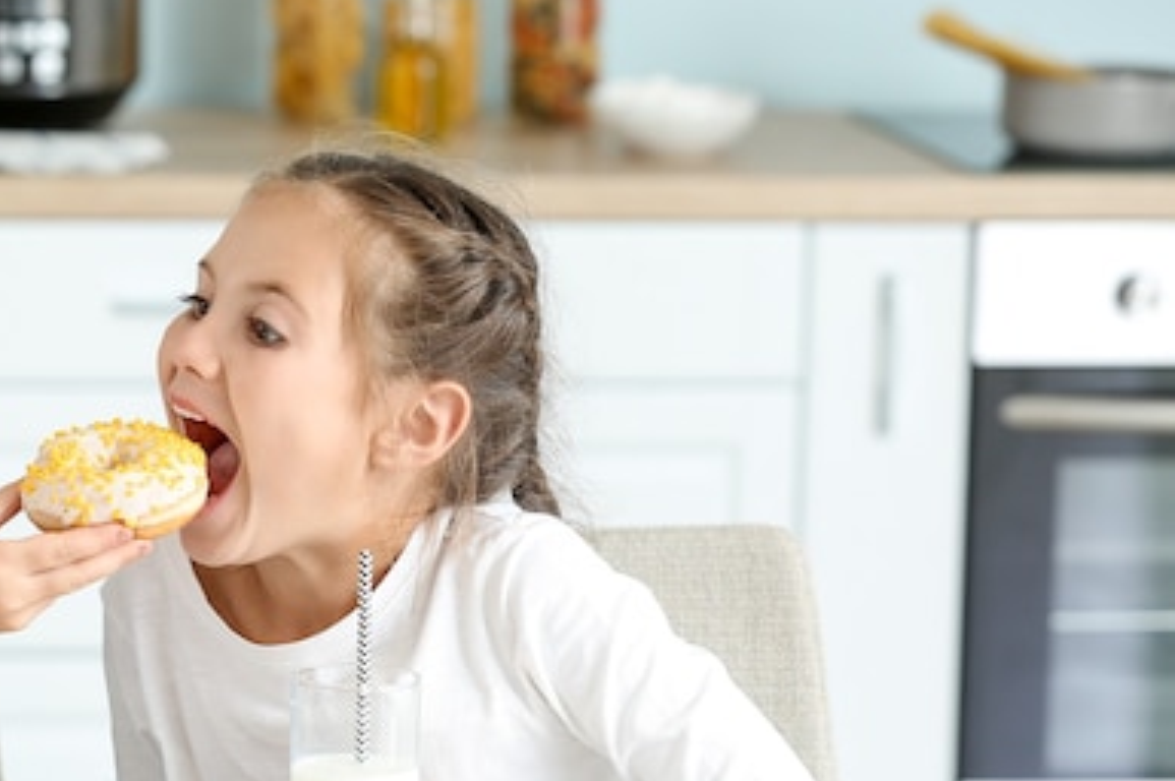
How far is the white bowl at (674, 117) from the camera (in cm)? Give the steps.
Edges: (588, 103), (748, 132)
Actual span ≈ 15.1 cm
Span in pixels = √((748 − 588)² + (132 − 103)²) = 163 px
Focal length ≈ 4330 px
Distance from the camera = focal length × actual span / span in pixels = 4330 × 15.1 / 163 = 401.1 cm
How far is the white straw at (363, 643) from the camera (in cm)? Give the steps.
Edges: (365, 550), (360, 762)
Actual span ≈ 10.0 cm
Span in pixels = √((365 − 360)² + (762 − 550)²) = 212 px
Distance from the camera = focal length × actual span / span in pixels = 4330 × 10.0 / 212 = 204.2 cm
